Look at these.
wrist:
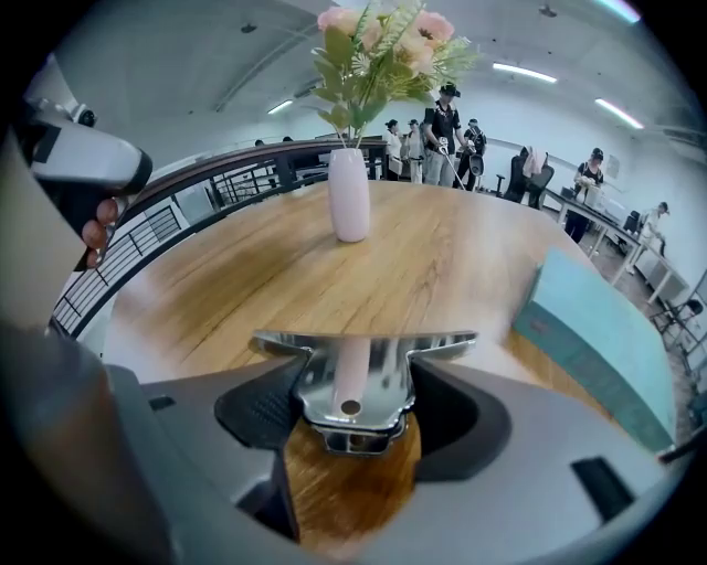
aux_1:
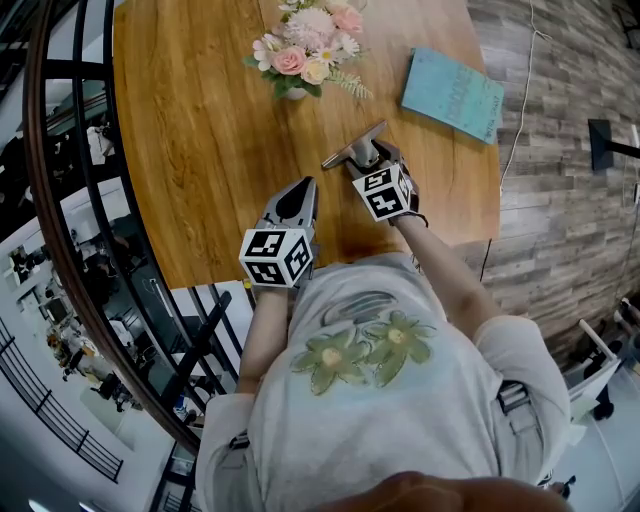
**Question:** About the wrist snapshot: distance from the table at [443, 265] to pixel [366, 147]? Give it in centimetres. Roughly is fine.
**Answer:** 161 cm.

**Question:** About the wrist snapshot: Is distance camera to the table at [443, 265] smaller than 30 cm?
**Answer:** Yes.

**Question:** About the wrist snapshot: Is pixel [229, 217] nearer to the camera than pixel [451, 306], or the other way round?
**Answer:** Pixel [451, 306].

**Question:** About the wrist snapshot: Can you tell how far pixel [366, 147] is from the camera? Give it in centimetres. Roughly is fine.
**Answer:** 129 cm.

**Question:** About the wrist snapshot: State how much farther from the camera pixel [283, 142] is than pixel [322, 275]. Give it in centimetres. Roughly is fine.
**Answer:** 49 cm.

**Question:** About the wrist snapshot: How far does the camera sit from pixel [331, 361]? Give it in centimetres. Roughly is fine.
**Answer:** 9 cm.

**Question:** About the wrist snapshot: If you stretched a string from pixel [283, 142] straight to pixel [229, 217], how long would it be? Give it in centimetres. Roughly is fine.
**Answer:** 56 cm.

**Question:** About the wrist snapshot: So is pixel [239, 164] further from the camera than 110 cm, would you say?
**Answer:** No.

